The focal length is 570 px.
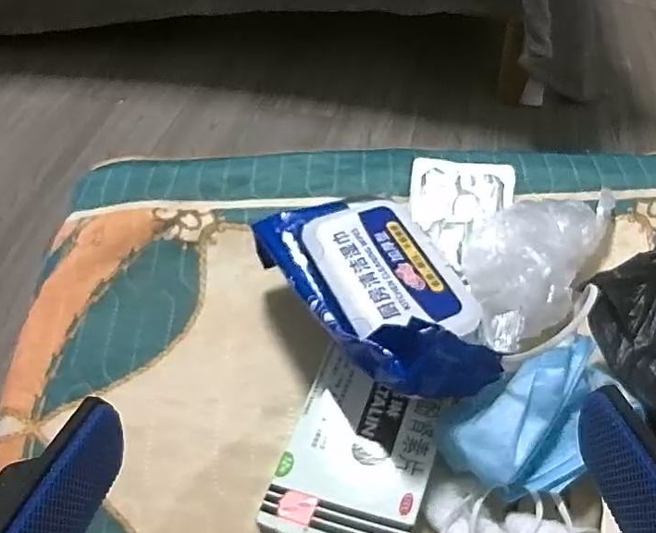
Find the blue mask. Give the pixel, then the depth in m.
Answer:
[515, 426], 0.250 m

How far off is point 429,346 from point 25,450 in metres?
0.234

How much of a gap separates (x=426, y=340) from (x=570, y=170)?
8.79 inches

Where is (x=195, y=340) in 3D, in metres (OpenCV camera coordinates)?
(-0.078, 0.044, 0.329)

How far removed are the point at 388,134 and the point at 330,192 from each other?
429 millimetres

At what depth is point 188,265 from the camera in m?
0.359

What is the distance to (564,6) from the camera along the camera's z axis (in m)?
0.656

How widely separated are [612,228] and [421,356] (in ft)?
0.678

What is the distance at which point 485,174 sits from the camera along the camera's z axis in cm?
36.9

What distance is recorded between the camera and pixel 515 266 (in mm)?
289

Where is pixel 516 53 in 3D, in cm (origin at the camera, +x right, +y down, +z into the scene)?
(26.9, -30.5, 74.5)

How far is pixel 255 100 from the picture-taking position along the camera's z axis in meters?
0.845

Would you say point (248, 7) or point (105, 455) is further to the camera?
point (248, 7)

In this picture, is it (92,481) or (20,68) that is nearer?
(92,481)

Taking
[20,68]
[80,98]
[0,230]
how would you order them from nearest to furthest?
[0,230] → [80,98] → [20,68]

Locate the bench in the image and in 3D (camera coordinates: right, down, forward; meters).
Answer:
(131, 370), at (-0.115, 0.062, 0.317)

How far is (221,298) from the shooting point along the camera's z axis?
346 mm

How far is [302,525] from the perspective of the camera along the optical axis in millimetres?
242

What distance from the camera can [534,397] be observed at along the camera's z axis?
0.256 m
